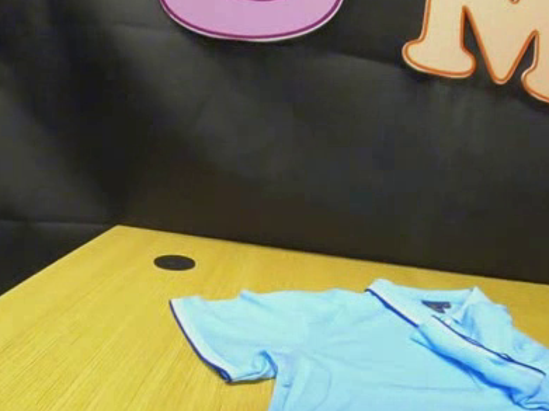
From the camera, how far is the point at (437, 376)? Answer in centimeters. The camera is 34.5 centimeters from the point at (437, 376).
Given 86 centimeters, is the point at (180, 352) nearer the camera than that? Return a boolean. true
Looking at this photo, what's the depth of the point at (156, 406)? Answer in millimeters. I'd say 269 millimeters.
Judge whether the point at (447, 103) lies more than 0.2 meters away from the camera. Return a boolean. true
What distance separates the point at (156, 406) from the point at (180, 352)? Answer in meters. Best guess: 0.079 meters.
